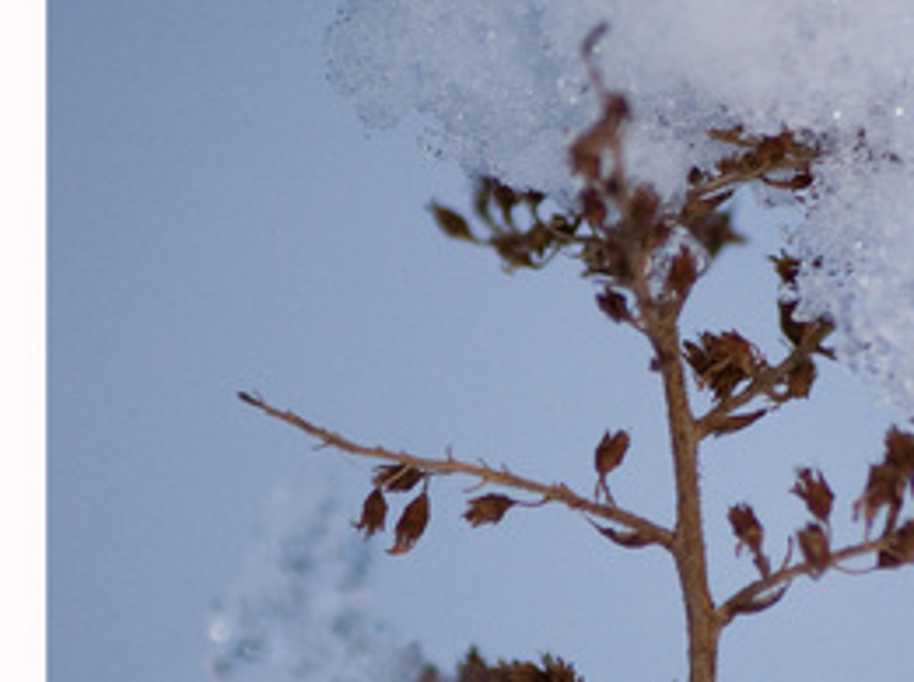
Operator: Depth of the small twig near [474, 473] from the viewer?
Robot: 18 centimeters
